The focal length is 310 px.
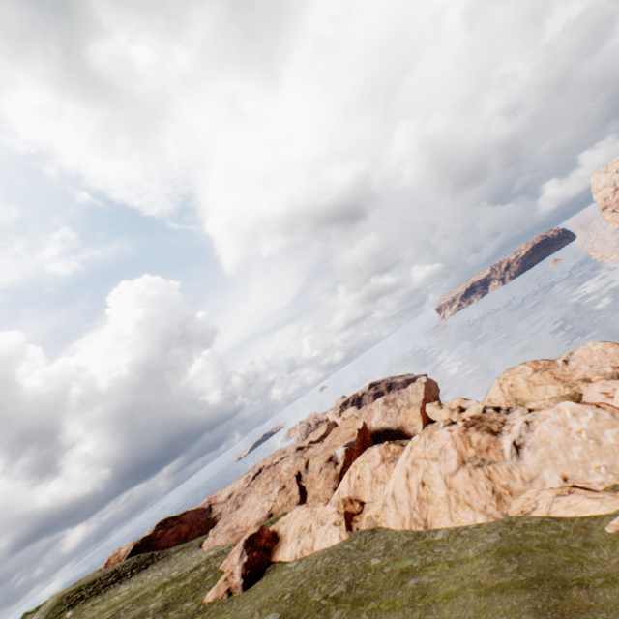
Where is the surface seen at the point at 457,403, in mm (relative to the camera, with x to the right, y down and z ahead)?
(31300, 19881, 65250)

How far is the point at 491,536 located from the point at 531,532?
211cm

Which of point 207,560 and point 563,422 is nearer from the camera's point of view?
point 563,422

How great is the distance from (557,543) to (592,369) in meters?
34.5

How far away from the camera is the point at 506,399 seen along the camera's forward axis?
1702 inches

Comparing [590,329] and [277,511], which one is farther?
[590,329]

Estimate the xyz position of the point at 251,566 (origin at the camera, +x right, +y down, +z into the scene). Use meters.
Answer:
(-5.84, 26.06, 31.41)

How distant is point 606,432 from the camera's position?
18828 millimetres

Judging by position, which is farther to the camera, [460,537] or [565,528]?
[460,537]

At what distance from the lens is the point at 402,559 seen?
19578 millimetres

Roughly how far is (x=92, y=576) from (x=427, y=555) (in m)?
70.4

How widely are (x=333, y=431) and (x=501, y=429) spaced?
5379 cm

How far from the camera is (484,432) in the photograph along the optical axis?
2336 cm

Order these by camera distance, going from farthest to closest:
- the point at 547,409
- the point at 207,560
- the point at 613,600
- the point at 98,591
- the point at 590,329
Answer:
1. the point at 590,329
2. the point at 98,591
3. the point at 207,560
4. the point at 547,409
5. the point at 613,600

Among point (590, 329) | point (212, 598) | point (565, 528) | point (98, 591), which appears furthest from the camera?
point (590, 329)

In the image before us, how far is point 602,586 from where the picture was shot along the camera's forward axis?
1024 cm

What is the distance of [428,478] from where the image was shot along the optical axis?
24109 mm

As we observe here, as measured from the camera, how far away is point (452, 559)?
55.8 ft

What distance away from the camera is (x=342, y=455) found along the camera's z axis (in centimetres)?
5319

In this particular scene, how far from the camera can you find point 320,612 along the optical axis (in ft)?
56.5

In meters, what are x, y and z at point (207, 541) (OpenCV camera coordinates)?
(-17.79, 40.39, 53.97)

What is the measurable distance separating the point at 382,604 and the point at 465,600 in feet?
16.7

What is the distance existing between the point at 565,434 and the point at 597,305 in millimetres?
79402
